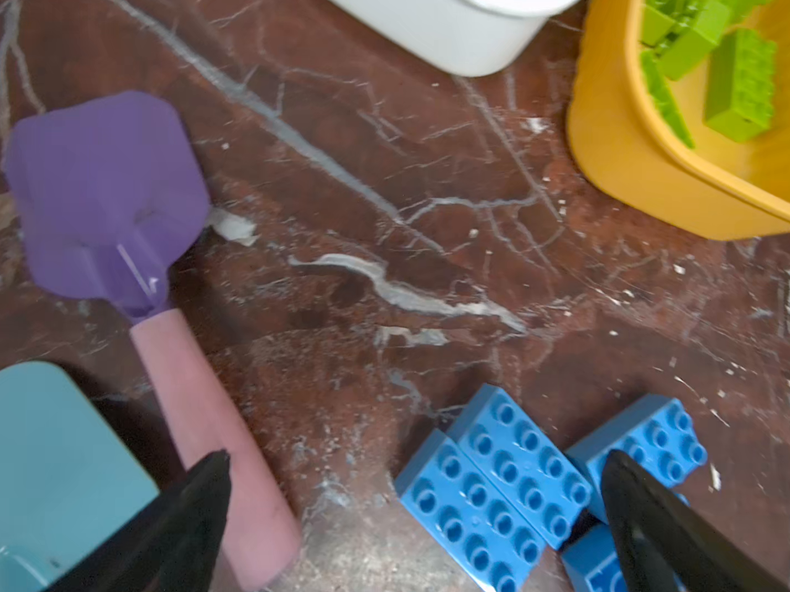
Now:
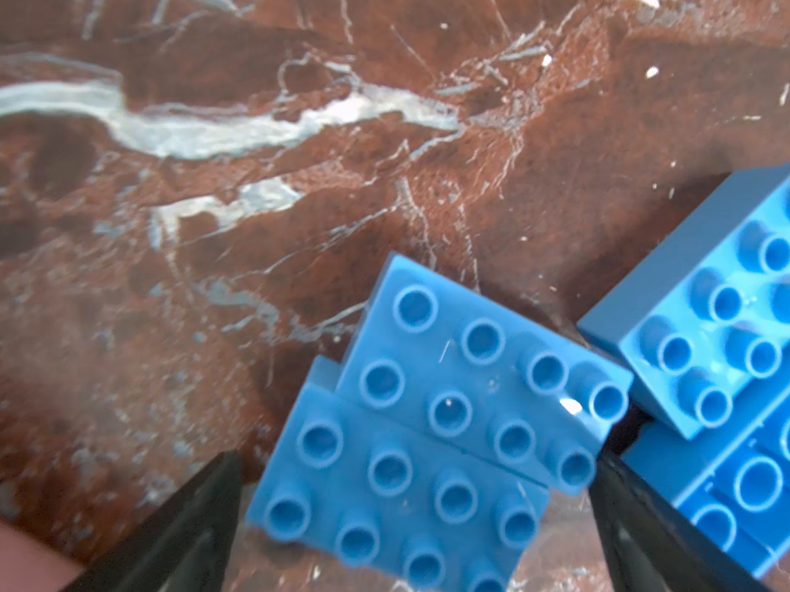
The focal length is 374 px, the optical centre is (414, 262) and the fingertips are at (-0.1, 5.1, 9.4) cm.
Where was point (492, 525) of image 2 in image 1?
[517, 547]
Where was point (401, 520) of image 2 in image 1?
[476, 527]
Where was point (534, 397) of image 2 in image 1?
[547, 480]
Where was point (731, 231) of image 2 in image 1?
[642, 421]
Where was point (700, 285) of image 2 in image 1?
[626, 443]
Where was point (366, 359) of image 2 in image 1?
[480, 431]
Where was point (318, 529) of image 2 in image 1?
[437, 516]
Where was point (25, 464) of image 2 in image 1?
[268, 442]
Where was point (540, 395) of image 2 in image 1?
[550, 479]
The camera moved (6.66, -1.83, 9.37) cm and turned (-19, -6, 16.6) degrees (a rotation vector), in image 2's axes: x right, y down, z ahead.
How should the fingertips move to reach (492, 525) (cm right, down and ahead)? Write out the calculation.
Same point in image 1: (517, 547)
Lens distortion: small
Without the rotation = (517, 547) rotated by (19, 6, -16.6) degrees = (593, 355)
Parallax in y = 355 - 525 = -170 px
Pixels from centre = 355 - 262 = 93 px
Depth = (focal length × move down - pixels from centre × move ahead) / parallax = (374 × (-1.83) - 93 × 9.37) / (-170) = (-684.42 - 871.41) / (-170) = -1555.83 / (-170) = 9.2 cm
Right of the camera ≈ 1.9 cm
Down from the camera ≈ 6.1 cm
From the fingertips = (right, down, depth) - fingertips = (1.9, 6.1, 9.2) - (-0.1, 5.1, 9.4) = (2.0, 1.0, -0.2) cm
Between the fingers? yes
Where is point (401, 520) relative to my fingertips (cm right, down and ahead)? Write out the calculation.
Same point in image 1: (476, 527)
Lens distortion: small
Without the rotation = (476, 527) rotated by (19, 6, -16.6) degrees = (554, 349)
Parallax in y = 349 - 520 = -171 px
Pixels from centre = 349 - 262 = 87 px
Depth = (focal length × move down - pixels from centre × move ahead) / parallax = (374 × (-1.83) - 87 × 9.37) / (-171) = (-684.42 - 815.19) / (-171) = -1499.61 / (-171) = 8.8 cm
Right of the camera ≈ -0.3 cm
Down from the camera ≈ 5.7 cm
From the fingertips = (right, down, depth) - fingertips = (-0.3, 5.7, 8.8) - (-0.1, 5.1, 9.4) = (-0.2, 0.6, -0.6) cm
Between the fingers? yes
